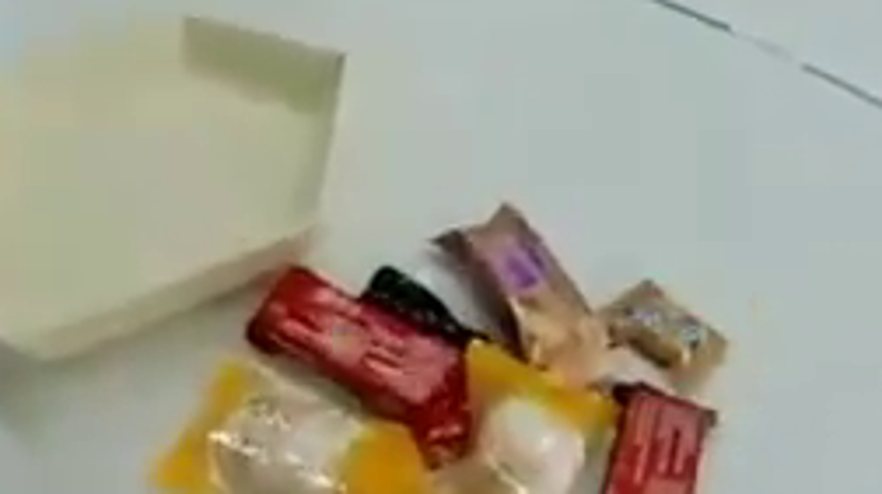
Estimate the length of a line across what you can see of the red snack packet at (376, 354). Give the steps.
Actual span ~ 2.9 cm
Edge pixels: (352, 393), (399, 320)
Span in pixels = sqrt((399 - 352)**2 + (393 - 320)**2) = 87 px
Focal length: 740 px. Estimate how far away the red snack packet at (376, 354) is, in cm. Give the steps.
Distance = focal length * actual span / span in pixels = 740 * 2.9 / 87 = 24.7 cm
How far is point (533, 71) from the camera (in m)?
0.381
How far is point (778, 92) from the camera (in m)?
0.368
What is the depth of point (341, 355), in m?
0.234
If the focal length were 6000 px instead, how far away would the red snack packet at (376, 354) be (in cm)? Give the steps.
Distance = focal length * actual span / span in pixels = 6000 * 2.9 / 87 = 200.0 cm
